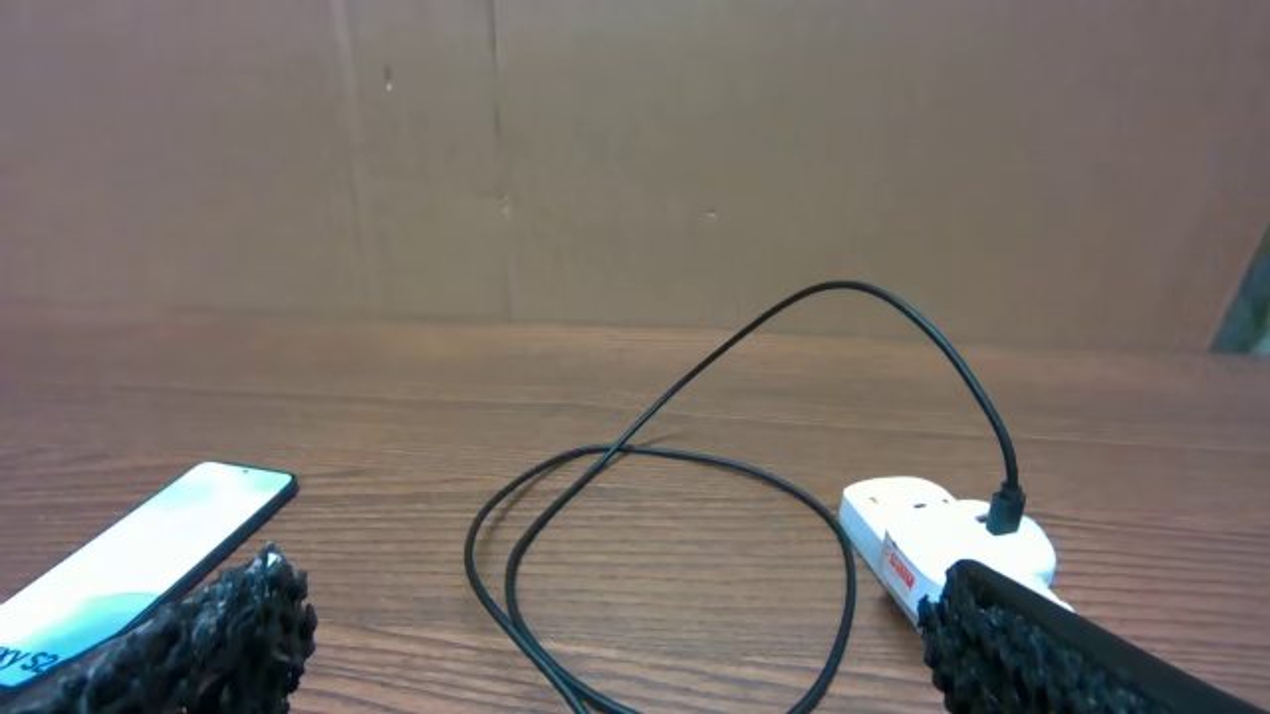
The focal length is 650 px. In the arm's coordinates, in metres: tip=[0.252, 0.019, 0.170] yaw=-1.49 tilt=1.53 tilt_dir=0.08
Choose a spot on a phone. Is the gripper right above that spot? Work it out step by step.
Phone: at (133, 568)
Going straight down, the gripper lands: below the image
Error right in the image ≈ -0.261 m
Error up in the image ≈ 0.178 m
Image right, in the arm's axes = (cos(yaw), sin(yaw)) = (cos(-1.49), sin(-1.49)) = (0.081, -0.997)
Image up, in the arm's axes = (-sin(yaw), cos(yaw)) = (0.997, 0.081)
Move = error right * image right + error up * image up = -0.261 * (0.081, -0.997) + 0.178 * (0.997, 0.081) = (0.156, 0.275) m
Goal = tip + move = (0.252, 0.019) + (0.156, 0.275) = (0.408, 0.294) m
Length of the move = sqrt(0.156^2 + 0.275^2) = 0.316 m
Lined up (within 0.02 m)? 0.316 >= 0.02, so no
